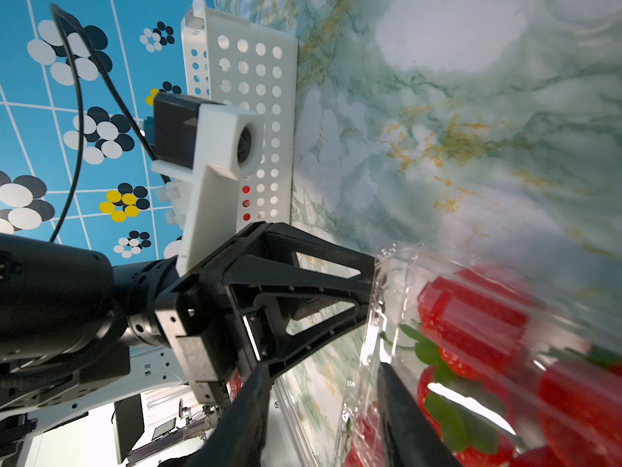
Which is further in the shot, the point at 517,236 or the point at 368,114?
the point at 368,114

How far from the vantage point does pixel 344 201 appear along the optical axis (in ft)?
0.676

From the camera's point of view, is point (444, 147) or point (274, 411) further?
point (274, 411)

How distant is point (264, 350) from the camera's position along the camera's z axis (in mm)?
145

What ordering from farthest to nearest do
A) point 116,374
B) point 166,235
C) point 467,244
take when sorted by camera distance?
point 166,235
point 116,374
point 467,244

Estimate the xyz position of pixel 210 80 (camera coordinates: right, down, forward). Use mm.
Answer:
(-82, -117, 212)

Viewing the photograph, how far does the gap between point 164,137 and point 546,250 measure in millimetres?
172

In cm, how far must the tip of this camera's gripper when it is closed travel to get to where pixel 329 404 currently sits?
22.6

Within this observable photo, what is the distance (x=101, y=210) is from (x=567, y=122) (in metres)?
0.770

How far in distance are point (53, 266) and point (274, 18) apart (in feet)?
0.938

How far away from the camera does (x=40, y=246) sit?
142mm

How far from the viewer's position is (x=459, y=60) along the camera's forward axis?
113 millimetres

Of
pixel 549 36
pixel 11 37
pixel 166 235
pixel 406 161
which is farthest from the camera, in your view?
pixel 166 235

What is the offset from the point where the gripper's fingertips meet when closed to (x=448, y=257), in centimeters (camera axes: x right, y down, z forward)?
(6.8, -3.7, 3.7)

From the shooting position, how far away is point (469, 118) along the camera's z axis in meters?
0.113

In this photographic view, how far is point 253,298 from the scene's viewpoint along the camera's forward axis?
0.446ft

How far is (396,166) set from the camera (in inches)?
6.01

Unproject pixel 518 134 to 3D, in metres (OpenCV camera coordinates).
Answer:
(0.080, -0.036, 0.098)

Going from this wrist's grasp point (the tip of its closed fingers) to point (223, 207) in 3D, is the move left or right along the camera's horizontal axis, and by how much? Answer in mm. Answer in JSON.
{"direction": "left", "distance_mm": 54}

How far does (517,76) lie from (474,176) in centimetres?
3.7

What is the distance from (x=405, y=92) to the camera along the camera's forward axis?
141 millimetres

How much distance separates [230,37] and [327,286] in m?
0.202

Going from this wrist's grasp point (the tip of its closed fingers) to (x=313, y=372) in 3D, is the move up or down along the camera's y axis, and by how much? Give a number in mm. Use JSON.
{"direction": "down", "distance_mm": 106}

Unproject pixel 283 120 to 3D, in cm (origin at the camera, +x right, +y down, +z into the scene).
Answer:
(-2.7, -10.5, 25.8)

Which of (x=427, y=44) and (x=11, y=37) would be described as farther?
(x=11, y=37)

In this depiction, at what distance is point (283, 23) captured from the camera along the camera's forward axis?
10.14 inches

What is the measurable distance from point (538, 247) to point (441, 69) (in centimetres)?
8.5
